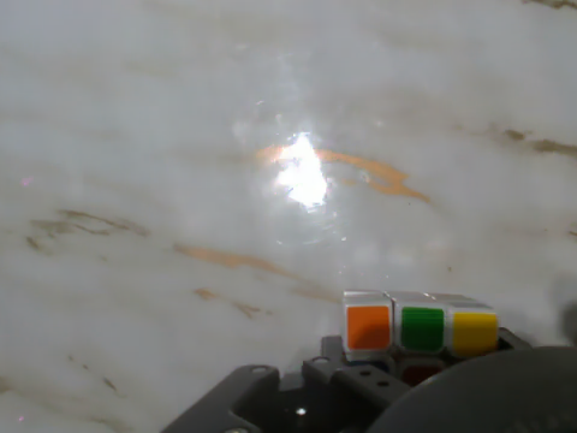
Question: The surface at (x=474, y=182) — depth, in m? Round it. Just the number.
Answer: 0.32

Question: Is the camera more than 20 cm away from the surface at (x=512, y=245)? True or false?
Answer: true

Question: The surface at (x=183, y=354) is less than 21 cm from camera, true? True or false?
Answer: false

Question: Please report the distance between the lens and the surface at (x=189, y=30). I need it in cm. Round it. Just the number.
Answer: 33

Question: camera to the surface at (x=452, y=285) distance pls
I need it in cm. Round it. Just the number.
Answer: 32

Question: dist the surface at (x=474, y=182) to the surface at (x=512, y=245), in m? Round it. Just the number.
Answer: 0.04

